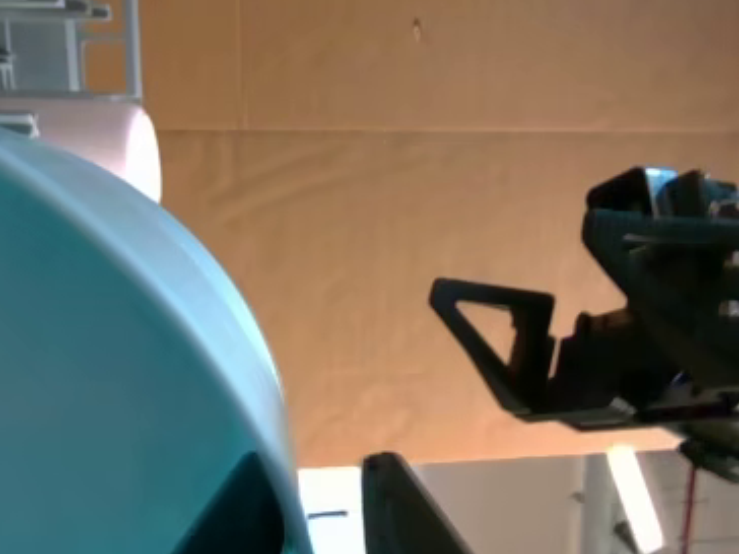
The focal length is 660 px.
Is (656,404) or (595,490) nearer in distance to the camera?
(656,404)

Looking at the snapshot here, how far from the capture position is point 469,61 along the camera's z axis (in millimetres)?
733

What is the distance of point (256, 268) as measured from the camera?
0.752 m

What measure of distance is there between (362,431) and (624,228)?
0.618 meters

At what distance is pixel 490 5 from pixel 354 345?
417 millimetres

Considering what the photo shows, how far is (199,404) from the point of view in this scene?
0.119 meters

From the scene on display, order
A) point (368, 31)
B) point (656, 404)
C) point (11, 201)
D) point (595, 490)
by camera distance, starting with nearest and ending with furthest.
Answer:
point (11, 201) < point (656, 404) < point (368, 31) < point (595, 490)

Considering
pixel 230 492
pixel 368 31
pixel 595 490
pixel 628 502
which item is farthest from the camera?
pixel 595 490

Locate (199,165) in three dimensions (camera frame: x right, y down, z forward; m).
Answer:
(-0.188, -0.123, 0.714)

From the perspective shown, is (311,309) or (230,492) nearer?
(230,492)

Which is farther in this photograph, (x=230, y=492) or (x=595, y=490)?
(x=595, y=490)

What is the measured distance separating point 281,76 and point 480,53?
22.2 centimetres

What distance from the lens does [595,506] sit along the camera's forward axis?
3.981 meters

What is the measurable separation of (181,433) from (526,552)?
4381mm

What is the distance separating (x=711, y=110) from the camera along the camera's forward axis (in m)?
0.789

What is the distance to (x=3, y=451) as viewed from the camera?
0.124 meters

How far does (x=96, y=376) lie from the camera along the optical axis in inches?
4.78

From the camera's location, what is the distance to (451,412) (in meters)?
0.840

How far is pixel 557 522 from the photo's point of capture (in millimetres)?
4069

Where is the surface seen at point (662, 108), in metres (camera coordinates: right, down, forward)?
(0.338, -0.196, 0.779)

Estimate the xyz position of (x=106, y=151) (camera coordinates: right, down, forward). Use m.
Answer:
(-0.117, -0.056, 0.283)

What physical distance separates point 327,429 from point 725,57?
0.642m

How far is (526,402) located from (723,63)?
24.89 inches
